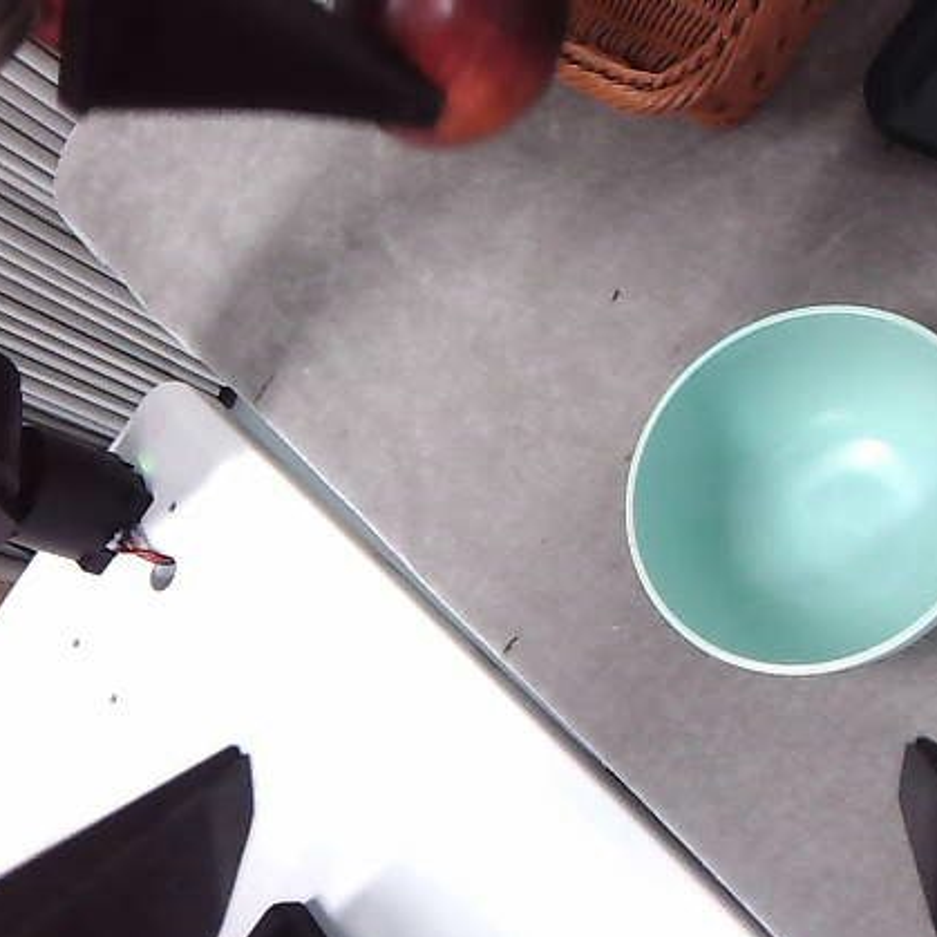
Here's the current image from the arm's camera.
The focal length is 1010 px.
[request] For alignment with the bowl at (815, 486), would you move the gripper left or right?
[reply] right
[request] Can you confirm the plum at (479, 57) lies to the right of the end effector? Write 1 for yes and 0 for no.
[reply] 0
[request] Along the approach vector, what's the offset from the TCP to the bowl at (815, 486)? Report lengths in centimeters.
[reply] 24.3 cm from the fingertips.
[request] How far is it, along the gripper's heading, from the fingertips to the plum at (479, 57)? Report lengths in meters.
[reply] The plum at (479, 57): 0.124 m.
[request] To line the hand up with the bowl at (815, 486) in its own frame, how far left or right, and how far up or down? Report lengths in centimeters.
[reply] The gripper should go 8.6 cm right and 4.4 cm down.
